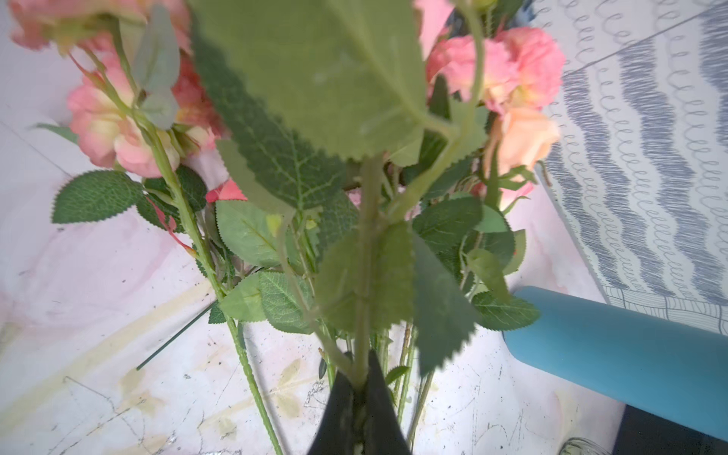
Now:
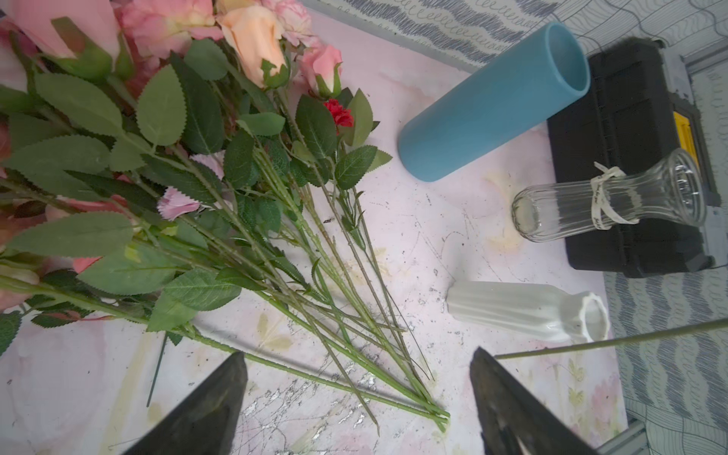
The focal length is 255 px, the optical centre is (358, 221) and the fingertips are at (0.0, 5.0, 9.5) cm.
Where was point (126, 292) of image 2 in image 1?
[229, 244]
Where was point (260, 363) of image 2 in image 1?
[258, 410]
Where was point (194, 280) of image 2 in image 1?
[290, 288]
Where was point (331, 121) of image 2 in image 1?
[511, 250]
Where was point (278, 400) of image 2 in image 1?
out of view
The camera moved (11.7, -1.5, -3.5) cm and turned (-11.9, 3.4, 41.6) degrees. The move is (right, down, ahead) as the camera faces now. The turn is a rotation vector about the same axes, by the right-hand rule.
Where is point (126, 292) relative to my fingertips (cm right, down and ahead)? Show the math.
In image 1: (229, 244)
Lens distortion: small
Without the rotation = (229, 244) rotated by (11.9, -3.4, -41.6) degrees = (245, 280)
Disparity in x = 245 - 126 = 119 px
Pixels from centre = 245 - 358 = -113 px
Depth = (focal length * move right - pixels from centre * move ahead) / disparity = (255 * 11.7 - (-113) * (-3.5)) / 119 = (2983.5 - 395.5) / 119 = 2588 / 119 = 21.7 cm
Right of the camera ~ -19.8 cm
Down from the camera ~ 5.7 cm
From the fingertips = (right, down, depth) - fingertips = (-19.8, 5.7, 21.7) - (0.0, 5.0, 9.5) = (-19.8, 0.7, 12.2) cm
Between the fingers? no
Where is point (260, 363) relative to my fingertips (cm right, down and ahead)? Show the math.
In image 1: (258, 410)
Lens distortion: small
Without the rotation = (258, 410) rotated by (11.9, -3.4, -41.6) degrees = (373, 363)
Disparity in x = 373 - 260 = 113 px
Pixels from centre = 373 - 358 = 15 px
Depth = (focal length * move right - pixels from centre * move ahead) / disparity = (255 * 11.7 - 15 * (-3.5)) / 113 = (2983.5 - (-52.5)) / 113 = 3036 / 113 = 26.9 cm
Right of the camera ~ -10.3 cm
Down from the camera ~ 14.1 cm
From the fingertips = (right, down, depth) - fingertips = (-10.3, 14.1, 26.9) - (0.0, 5.0, 9.5) = (-10.3, 9.1, 17.4) cm
Between the fingers? no
